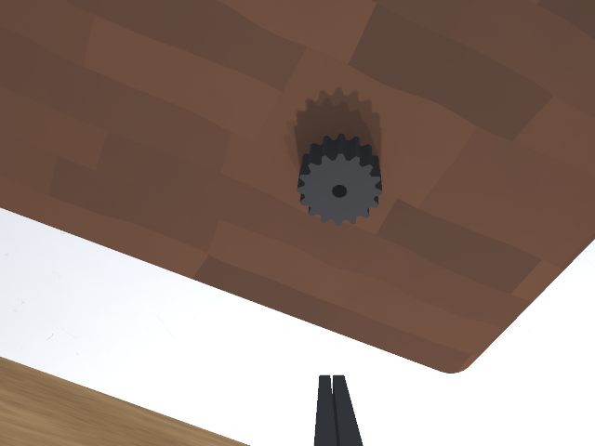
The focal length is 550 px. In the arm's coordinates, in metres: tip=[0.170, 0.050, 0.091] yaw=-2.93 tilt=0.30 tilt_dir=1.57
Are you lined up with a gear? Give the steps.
Gear: pixel (345, 171)
Where the gripper would land: (338, 171)
Offset right in the picture ~ 0.003 m
Offset up in the picture ~ 0.013 m
Picture right, in the arm's axes = (cos(yaw), sin(yaw)) = (cos(-2.93), sin(-2.93)) = (-0.978, -0.210)
Picture up, in the arm's axes = (-sin(yaw), cos(yaw)) = (0.210, -0.978)
Move = offset right * picture right + offset up * picture up = 0.003 * (-0.978, -0.210) + 0.013 * (0.210, -0.978) = (0.000, -0.013) m
Target = tip + move = (0.170, 0.050) + (0.000, -0.013) = (0.170, 0.037) m
Length of the move = sqrt(0.000**2 + (-0.013)**2) = 0.013 m
Lined up (within 0.02 m)? 0.013 < 0.02, so yes
